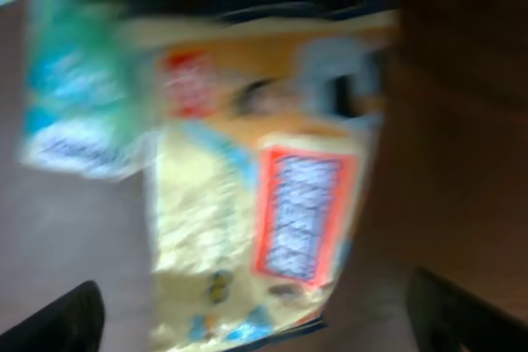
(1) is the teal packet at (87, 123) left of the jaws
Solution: yes
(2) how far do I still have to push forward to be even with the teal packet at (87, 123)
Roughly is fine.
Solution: The approach-axis offset between the TCP and the teal packet at (87, 123) is 0.06 meters.
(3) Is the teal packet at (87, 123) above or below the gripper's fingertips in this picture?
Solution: The teal packet at (87, 123) appears above the gripper's fingertips in the picture.
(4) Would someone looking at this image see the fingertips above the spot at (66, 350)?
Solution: Yes.
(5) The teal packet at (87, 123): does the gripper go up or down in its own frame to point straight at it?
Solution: To aim directly at the teal packet at (87, 123), the end effector must shift, in its own frame, up.
